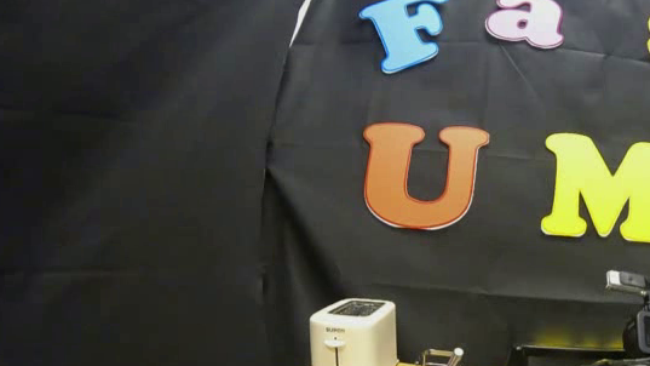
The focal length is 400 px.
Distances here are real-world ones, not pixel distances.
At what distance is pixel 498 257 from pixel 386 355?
360mm

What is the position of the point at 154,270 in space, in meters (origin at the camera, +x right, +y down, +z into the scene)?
(-0.364, 0.168, 0.724)

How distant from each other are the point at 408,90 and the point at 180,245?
680mm

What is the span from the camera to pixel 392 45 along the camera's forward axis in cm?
102.0

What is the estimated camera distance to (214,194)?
85.8cm

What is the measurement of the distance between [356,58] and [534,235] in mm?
711

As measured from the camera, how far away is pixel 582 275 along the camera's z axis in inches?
26.99

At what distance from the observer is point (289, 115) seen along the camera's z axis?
3.332 feet

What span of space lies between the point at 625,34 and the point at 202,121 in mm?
1093

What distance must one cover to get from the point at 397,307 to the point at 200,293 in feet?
1.499

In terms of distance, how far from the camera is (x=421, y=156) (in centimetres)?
91.2

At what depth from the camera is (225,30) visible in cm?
85.9

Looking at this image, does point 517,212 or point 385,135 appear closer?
point 517,212

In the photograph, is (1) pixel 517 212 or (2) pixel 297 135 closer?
(1) pixel 517 212

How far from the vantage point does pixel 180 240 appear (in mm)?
782

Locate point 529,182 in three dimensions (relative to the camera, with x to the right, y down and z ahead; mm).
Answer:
(463, -14, 802)

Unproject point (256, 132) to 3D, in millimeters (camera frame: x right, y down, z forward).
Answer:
(-178, -143, 954)

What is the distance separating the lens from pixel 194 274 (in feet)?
2.617

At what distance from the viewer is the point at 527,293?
2.380 feet

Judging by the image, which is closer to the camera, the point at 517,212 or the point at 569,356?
the point at 569,356

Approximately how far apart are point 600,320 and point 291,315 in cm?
75.6

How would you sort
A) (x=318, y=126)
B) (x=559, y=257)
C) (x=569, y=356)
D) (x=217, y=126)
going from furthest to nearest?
1. (x=318, y=126)
2. (x=217, y=126)
3. (x=559, y=257)
4. (x=569, y=356)

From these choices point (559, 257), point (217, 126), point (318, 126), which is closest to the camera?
point (559, 257)
